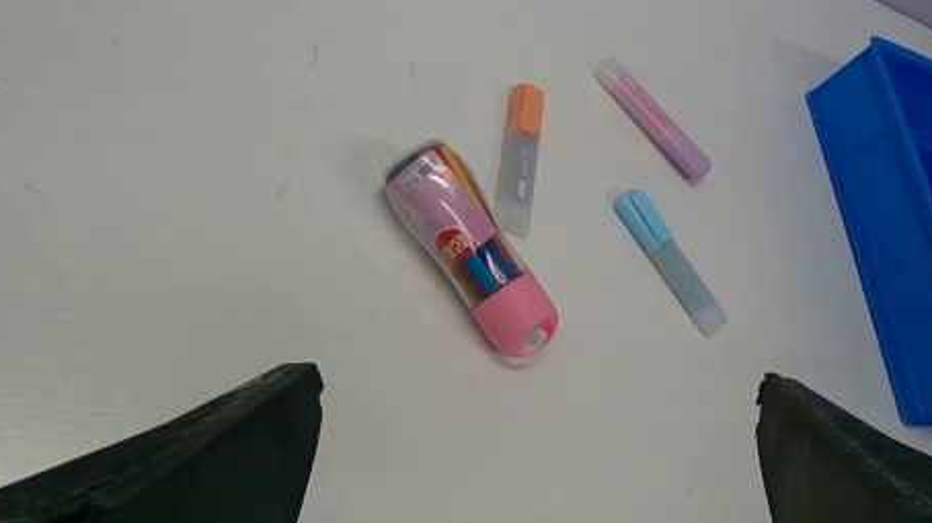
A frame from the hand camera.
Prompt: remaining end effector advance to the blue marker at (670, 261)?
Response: 30.8 cm.

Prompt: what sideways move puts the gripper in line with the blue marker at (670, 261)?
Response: Right 7.7 cm.

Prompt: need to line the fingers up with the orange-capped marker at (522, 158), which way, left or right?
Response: Left.

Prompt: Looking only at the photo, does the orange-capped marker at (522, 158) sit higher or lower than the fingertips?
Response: Higher.

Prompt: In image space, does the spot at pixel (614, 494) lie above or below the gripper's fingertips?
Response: Below.

